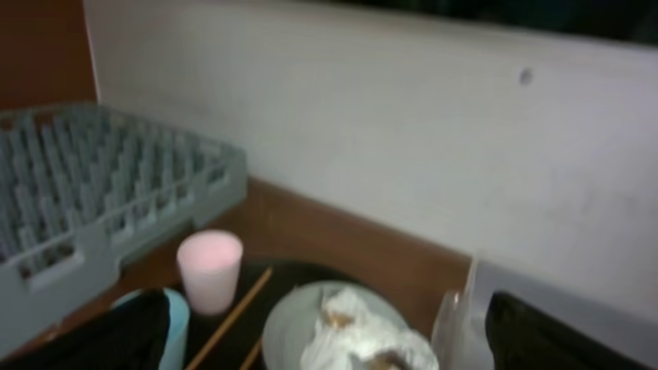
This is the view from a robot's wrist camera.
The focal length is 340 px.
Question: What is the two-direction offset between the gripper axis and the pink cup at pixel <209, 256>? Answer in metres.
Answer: Left 0.155 metres, then down 0.195 metres

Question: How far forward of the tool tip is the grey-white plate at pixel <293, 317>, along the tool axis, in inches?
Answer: 10.2 inches

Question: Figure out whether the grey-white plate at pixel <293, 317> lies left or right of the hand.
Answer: Left

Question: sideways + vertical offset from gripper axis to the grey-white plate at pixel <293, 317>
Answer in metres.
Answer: Left 0.045 metres, then down 0.275 metres

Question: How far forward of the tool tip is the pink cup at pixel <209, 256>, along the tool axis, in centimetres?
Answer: 28.4 centimetres

